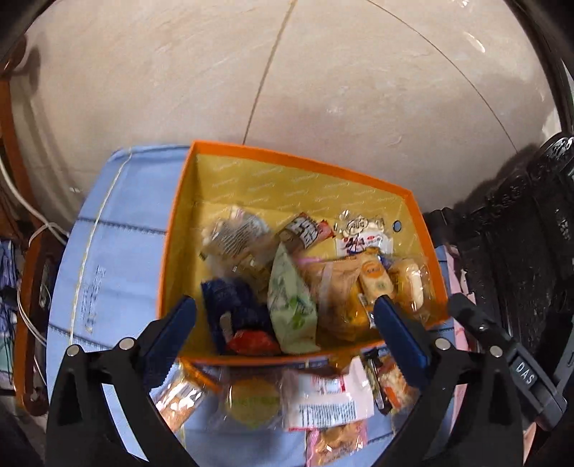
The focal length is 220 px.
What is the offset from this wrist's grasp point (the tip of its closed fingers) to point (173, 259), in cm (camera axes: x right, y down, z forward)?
(-9.7, -1.5, 4.6)

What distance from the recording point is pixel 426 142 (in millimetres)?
298

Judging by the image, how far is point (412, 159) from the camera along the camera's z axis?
0.335 m

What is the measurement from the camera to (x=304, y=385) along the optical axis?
0.703 ft

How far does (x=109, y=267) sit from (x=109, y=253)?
0.77 inches

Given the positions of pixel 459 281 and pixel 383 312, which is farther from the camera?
pixel 459 281

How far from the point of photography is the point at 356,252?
0.336m

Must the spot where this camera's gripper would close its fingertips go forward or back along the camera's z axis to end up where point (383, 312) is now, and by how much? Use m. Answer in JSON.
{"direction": "back", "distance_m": 0.033}

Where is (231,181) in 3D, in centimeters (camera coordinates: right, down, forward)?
(-7.0, -7.3, 27.8)

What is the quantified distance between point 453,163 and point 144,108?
0.563m

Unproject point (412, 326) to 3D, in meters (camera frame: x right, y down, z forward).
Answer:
(0.055, 0.038, 0.077)

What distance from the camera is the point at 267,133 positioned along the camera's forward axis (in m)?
0.306

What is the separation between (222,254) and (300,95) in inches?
8.99

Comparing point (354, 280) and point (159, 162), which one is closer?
point (354, 280)

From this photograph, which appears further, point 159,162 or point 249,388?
point 159,162

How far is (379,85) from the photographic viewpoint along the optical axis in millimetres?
226

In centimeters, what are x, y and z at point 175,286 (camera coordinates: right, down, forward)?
(-10.4, 4.8, 18.8)

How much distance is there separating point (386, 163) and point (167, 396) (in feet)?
1.540

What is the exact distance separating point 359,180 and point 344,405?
0.959 ft

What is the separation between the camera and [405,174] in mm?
372

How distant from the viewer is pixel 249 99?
25.5 cm

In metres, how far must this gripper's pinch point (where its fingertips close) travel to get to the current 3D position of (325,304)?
0.119

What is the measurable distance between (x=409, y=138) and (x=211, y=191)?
1.068 feet

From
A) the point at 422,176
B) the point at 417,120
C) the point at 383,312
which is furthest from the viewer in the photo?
the point at 422,176

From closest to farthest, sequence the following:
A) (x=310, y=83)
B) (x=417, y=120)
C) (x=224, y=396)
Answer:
(x=224, y=396) → (x=310, y=83) → (x=417, y=120)

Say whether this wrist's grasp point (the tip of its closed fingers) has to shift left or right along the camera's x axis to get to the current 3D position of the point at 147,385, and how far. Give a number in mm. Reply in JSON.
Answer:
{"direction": "left", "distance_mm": 50}

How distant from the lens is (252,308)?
8.82 inches
